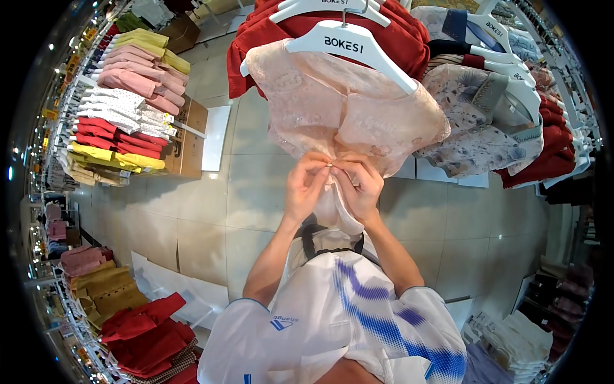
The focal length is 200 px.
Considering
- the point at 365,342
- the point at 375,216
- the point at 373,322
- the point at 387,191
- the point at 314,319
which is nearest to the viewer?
the point at 365,342

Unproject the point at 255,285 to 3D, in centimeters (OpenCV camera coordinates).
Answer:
(-11.8, 19.1, 37.4)

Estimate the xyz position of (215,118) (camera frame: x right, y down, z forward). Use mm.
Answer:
(-889, -717, 1588)

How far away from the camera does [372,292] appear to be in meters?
0.32

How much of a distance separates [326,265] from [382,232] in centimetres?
14.1

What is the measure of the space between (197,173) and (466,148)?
5.978ft

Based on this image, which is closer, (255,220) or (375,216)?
(375,216)

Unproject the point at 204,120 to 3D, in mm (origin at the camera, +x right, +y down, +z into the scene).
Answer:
(-994, -703, 1548)

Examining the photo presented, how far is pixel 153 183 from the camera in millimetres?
1637

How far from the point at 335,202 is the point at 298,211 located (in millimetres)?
76

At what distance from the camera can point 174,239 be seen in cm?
160.6

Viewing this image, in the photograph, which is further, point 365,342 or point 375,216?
point 375,216

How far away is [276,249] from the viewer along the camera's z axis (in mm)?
366

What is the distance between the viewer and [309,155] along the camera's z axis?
12.93 inches

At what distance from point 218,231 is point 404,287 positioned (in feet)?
5.16

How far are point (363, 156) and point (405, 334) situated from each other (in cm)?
28.3

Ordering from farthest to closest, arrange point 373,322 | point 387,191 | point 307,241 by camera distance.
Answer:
point 387,191, point 307,241, point 373,322

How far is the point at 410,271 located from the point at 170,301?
50.15 inches

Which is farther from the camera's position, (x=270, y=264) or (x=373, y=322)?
(x=270, y=264)

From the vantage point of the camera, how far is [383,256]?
0.38 metres

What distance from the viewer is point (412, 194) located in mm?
1421

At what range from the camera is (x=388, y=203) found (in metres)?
1.44

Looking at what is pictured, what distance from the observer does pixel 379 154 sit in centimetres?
36.7
